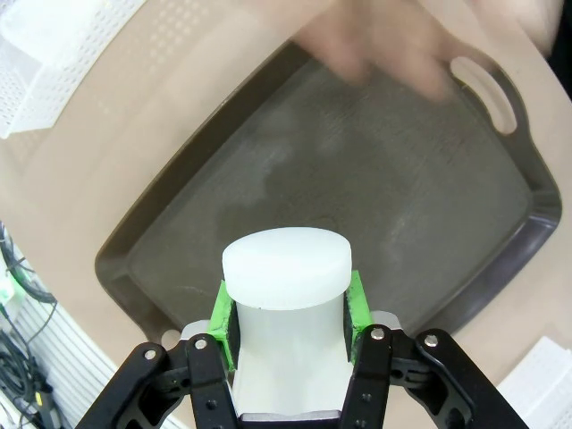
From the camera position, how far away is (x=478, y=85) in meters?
0.24

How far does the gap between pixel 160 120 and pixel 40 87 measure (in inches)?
4.85

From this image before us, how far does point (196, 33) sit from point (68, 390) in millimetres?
743

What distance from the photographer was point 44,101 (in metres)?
0.23

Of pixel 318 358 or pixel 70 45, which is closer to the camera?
pixel 318 358

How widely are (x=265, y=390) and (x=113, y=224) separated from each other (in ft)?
0.81

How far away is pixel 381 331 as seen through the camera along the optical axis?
106 millimetres

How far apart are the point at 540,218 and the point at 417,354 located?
25.8cm

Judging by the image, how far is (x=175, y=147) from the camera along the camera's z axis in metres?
0.28

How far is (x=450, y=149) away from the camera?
0.834 feet

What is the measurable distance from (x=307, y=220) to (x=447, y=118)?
15.3cm

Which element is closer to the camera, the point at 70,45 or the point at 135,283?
the point at 70,45

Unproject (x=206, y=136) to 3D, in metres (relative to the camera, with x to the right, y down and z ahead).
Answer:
(-0.065, -0.070, 0.252)

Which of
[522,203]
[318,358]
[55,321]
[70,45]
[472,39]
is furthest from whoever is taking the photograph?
[55,321]

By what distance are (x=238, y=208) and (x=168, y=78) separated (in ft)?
0.45

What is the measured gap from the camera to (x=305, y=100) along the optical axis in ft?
0.84

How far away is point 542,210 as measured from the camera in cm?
24.6

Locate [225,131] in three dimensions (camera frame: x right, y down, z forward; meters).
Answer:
(-0.050, -0.075, 0.258)

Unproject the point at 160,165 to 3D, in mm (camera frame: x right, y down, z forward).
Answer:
(-116, -52, 280)

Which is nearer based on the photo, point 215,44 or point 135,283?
point 215,44

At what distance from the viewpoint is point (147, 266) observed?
296mm

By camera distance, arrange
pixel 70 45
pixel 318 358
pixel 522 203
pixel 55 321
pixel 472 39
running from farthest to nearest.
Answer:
pixel 55 321 > pixel 522 203 > pixel 472 39 > pixel 70 45 > pixel 318 358

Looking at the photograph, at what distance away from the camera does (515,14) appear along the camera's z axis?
0.730 ft
